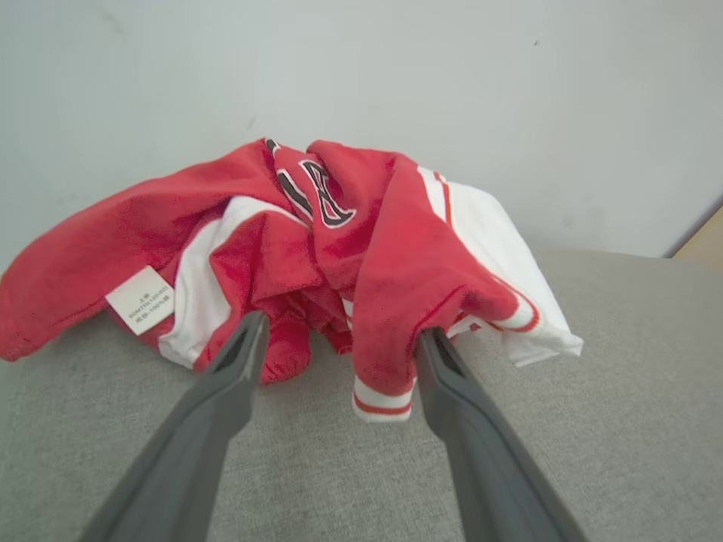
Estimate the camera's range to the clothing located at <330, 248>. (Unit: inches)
The clothing located at <330, 248> sits about 6.2 in away.
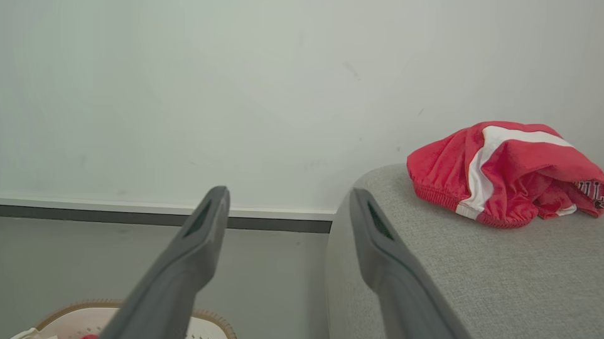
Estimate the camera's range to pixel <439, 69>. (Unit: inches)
Pixel <439, 69> sits about 24.8 in away.
